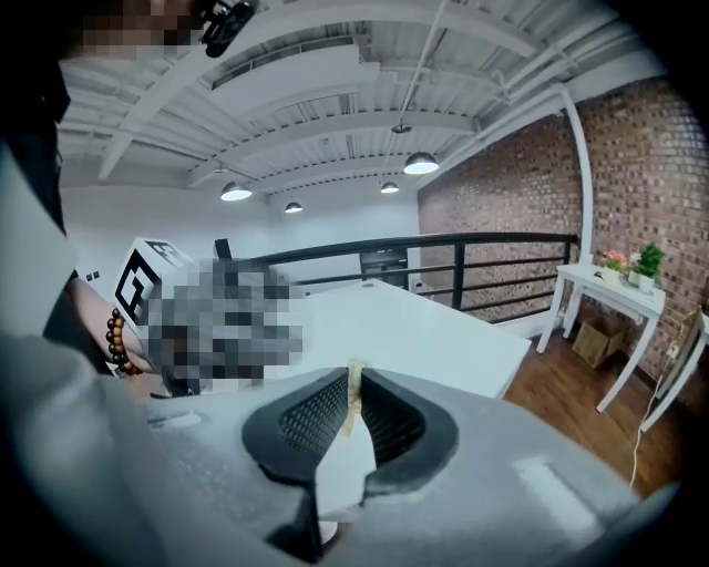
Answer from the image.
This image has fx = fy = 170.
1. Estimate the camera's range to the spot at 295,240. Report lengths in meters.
5.71
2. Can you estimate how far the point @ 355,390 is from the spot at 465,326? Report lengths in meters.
0.47
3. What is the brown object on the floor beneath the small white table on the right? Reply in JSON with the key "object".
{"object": "cardboard box"}
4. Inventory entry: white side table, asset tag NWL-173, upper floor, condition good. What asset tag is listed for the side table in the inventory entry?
NWL-173
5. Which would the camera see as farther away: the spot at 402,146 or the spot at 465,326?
spot at 402,146
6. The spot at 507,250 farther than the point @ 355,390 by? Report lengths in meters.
1.99
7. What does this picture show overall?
A wide-angle gripper-camera view of a bright room with a white table, a dark railing, a brick wall and a person at the left side.
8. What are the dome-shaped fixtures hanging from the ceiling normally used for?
Lighting the room
